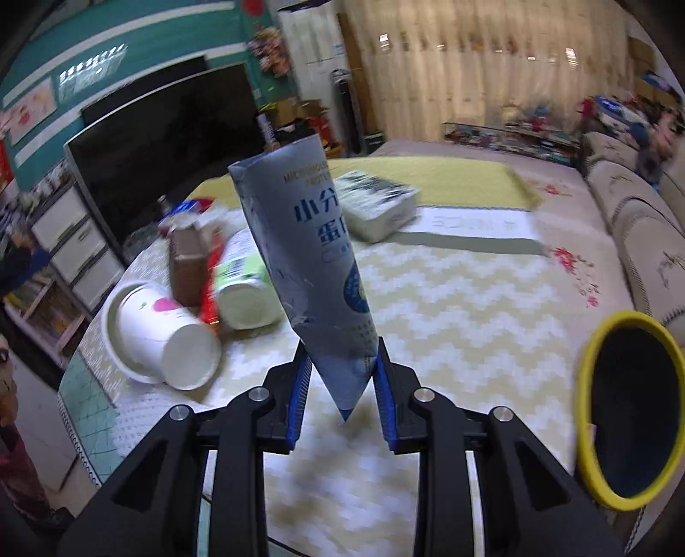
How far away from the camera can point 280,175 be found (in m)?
0.062

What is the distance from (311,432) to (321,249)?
5.15 inches

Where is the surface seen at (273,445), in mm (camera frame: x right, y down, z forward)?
(-19, 47, 63)

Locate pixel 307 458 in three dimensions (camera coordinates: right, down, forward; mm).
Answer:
(-21, 111, 137)

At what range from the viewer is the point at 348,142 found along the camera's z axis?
7.433 ft

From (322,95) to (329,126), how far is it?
340 millimetres

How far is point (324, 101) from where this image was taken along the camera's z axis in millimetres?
2073

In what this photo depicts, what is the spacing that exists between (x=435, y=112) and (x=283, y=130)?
5.031ft

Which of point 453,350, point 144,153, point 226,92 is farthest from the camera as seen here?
point 226,92

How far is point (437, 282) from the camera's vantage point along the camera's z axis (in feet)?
0.712

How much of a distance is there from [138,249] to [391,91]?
262.9 centimetres

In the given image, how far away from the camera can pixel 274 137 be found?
185.9 centimetres

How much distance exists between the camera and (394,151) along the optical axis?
6.714 ft

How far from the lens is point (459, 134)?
1979 millimetres

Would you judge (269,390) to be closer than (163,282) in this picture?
Yes

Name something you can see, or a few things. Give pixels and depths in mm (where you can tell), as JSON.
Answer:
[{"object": "grey-blue flattened carton", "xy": [308, 262], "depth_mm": 76}, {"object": "yellow-rimmed bin", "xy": [629, 415]}]

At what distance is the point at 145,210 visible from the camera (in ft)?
4.177

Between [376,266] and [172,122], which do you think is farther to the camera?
[172,122]
